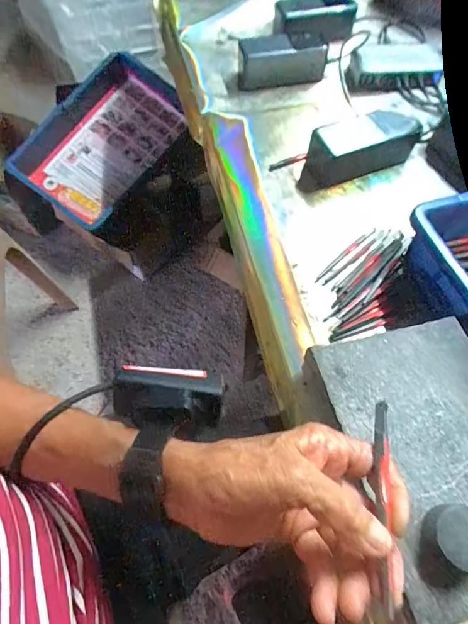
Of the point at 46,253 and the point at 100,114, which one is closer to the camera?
the point at 100,114

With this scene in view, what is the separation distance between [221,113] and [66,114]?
0.623m

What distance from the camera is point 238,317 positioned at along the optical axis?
3.215 ft

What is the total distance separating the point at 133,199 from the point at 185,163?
149mm

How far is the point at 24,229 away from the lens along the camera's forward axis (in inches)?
39.72

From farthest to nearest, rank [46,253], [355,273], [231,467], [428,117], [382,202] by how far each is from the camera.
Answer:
[46,253], [428,117], [382,202], [355,273], [231,467]

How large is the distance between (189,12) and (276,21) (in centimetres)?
14.8

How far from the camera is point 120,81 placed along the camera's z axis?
944 mm

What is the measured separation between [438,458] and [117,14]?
133.0cm

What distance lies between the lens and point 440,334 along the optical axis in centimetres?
32.5

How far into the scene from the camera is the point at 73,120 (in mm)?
981

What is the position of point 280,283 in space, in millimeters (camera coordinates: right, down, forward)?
(52, -32, 416)

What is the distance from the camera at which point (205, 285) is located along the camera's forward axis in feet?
3.316

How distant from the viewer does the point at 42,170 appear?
94.8 cm

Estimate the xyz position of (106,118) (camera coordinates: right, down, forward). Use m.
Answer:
(-0.318, -0.482, 0.938)

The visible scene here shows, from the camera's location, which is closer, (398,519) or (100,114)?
(398,519)

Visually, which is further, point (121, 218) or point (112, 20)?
point (112, 20)

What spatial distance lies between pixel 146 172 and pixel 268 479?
860mm

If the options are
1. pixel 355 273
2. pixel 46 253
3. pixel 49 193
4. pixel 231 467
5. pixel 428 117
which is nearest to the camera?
pixel 231 467

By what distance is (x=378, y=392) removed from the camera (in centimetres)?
30.1

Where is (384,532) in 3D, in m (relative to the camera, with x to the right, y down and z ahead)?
(0.073, 0.107, 0.182)

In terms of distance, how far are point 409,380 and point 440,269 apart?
0.390 ft

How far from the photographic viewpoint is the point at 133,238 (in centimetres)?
97.3
